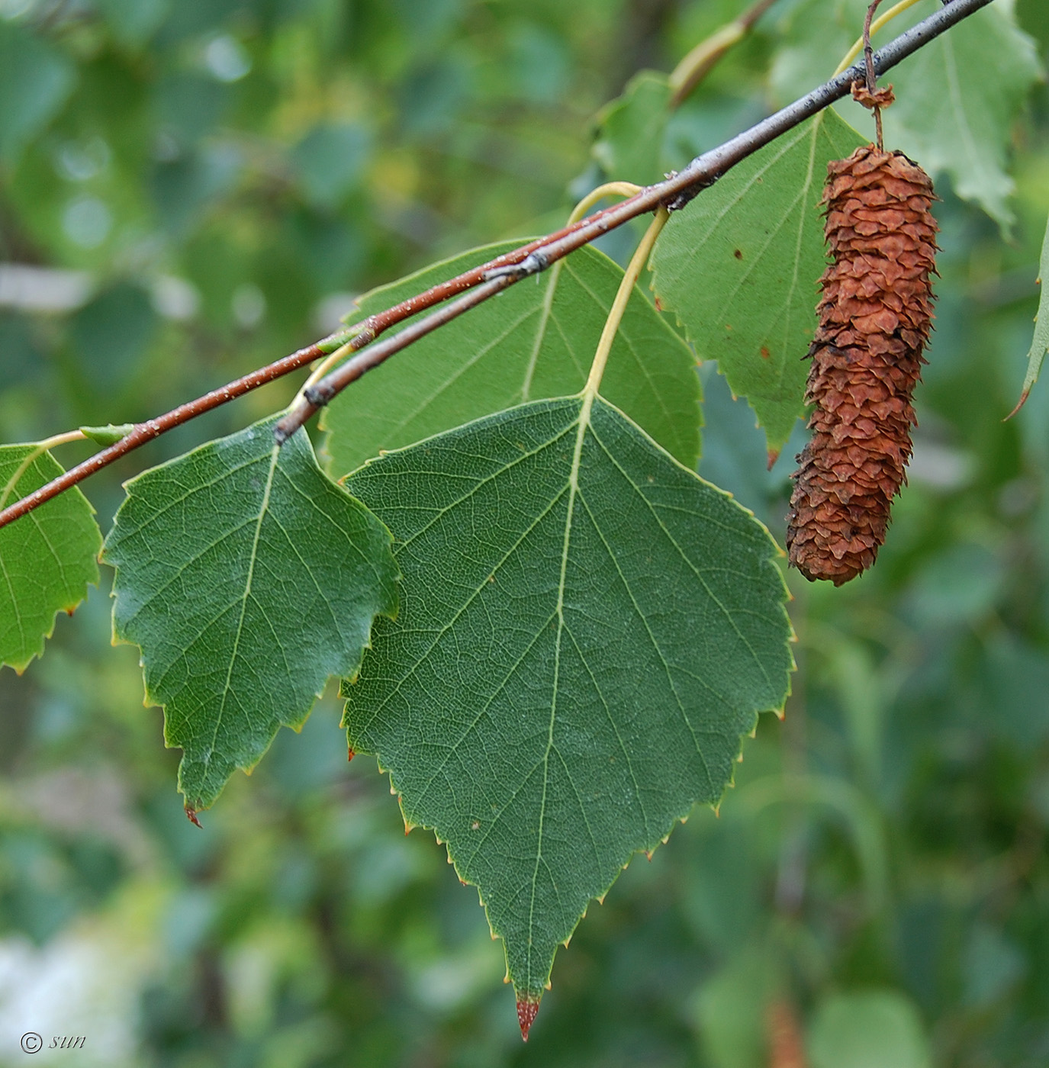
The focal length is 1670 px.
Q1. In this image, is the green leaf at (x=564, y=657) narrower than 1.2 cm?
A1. No

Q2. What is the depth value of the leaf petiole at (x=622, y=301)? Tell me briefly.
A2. Roughly 11.8 cm.

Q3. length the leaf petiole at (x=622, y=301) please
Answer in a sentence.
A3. I'd put the leaf petiole at (x=622, y=301) at 1.5 cm.

